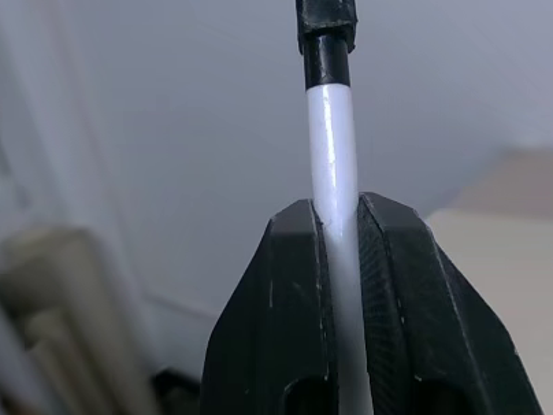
camera proximity the spot at (403,356) vs the spot at (378,217) ... the spot at (403,356)
the spot at (297,249) depth estimate ... 8 centimetres
depth at the spot at (423,271) ... 7 centimetres
